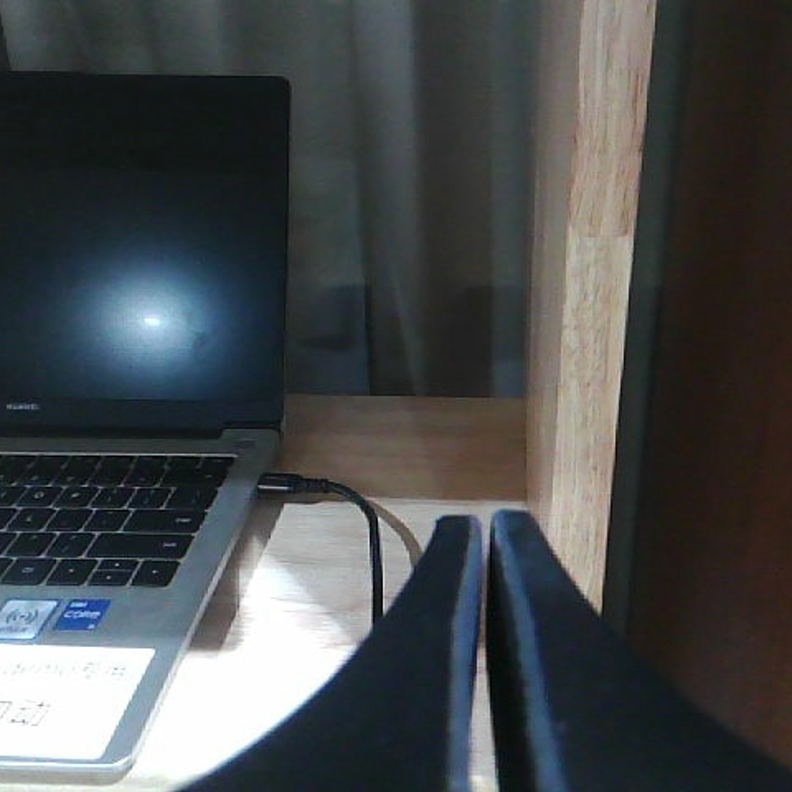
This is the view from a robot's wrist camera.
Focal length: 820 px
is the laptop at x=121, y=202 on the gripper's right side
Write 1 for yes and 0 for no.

0

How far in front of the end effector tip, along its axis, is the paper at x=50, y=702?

The remaining forward travel before the fingers are even with the paper at x=50, y=702 is 14.5 cm.

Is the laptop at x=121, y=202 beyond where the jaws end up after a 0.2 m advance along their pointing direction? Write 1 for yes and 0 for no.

1

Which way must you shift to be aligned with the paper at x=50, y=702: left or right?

The paper at x=50, y=702 lies to the gripper's left.

